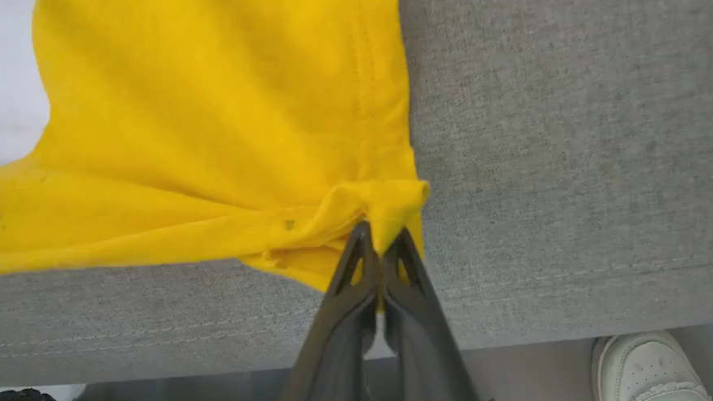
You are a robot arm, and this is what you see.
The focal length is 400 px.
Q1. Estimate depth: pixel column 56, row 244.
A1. 15.4 cm

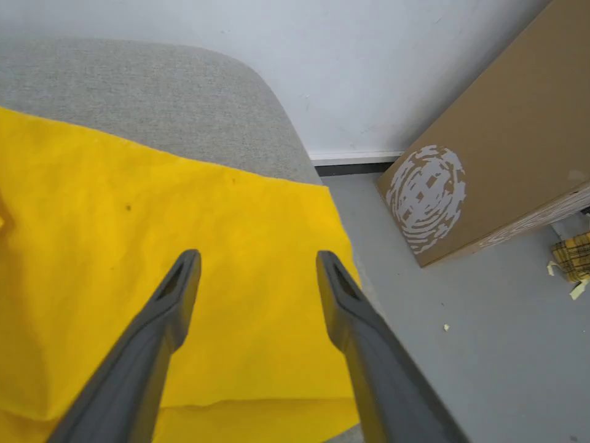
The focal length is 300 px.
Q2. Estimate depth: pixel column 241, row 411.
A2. 14.5 cm

